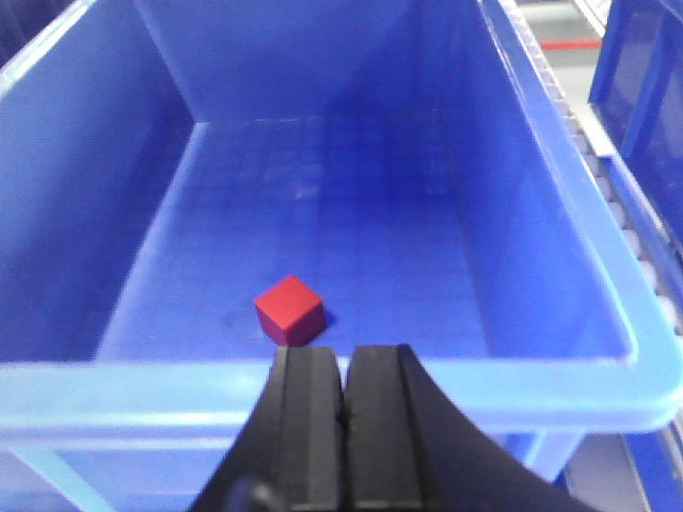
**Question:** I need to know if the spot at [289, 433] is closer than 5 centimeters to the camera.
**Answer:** no

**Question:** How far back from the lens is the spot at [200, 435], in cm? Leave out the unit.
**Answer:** 18.0

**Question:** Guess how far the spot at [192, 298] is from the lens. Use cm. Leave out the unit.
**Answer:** 42.9

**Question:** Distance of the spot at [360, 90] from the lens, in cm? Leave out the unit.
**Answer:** 59.6

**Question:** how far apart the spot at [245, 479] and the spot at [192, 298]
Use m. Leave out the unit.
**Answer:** 0.373

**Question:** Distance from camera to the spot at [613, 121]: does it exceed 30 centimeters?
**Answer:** yes

